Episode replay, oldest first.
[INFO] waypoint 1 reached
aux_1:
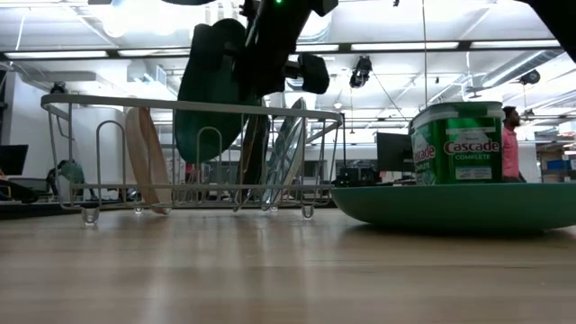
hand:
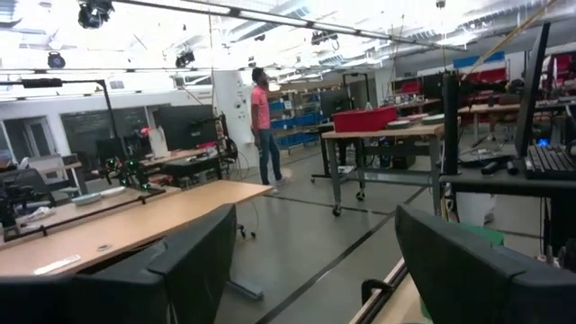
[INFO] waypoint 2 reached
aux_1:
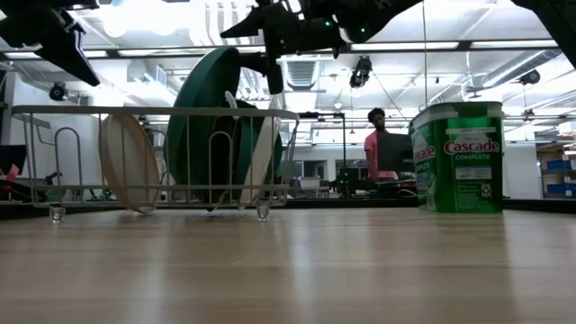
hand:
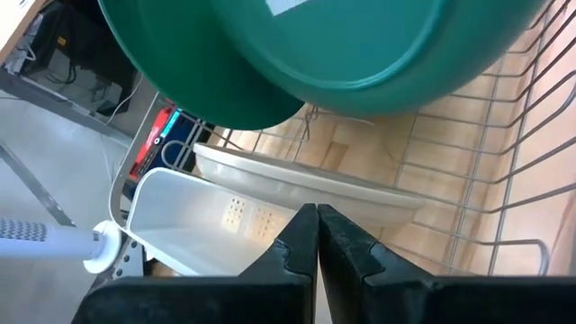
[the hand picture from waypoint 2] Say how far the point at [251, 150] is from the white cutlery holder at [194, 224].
roughly 13 cm
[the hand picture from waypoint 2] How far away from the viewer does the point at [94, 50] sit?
Maybe 187 cm.
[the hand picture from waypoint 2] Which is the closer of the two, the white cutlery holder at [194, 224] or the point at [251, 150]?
Going with the white cutlery holder at [194, 224].
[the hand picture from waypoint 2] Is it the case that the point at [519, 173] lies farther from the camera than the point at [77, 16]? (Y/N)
N
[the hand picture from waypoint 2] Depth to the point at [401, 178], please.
About 30 cm from the camera.
